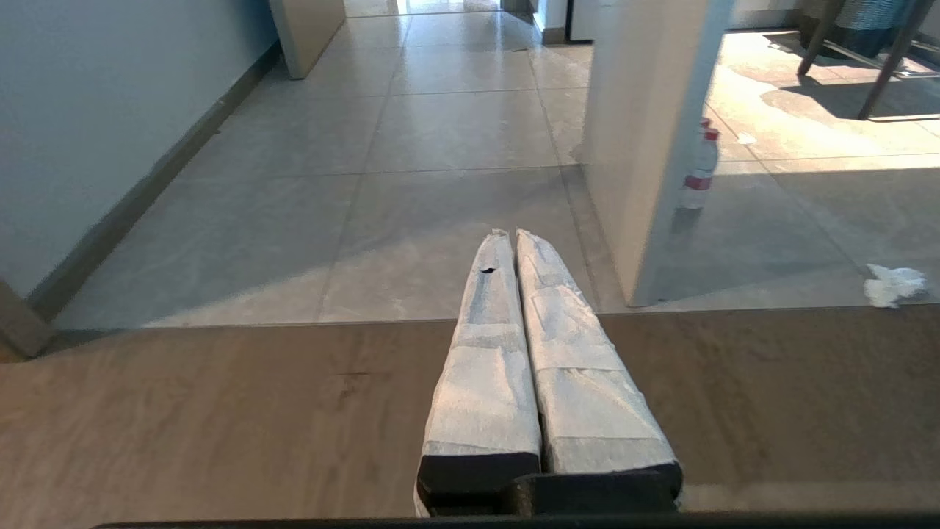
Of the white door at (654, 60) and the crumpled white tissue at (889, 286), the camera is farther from the crumpled white tissue.
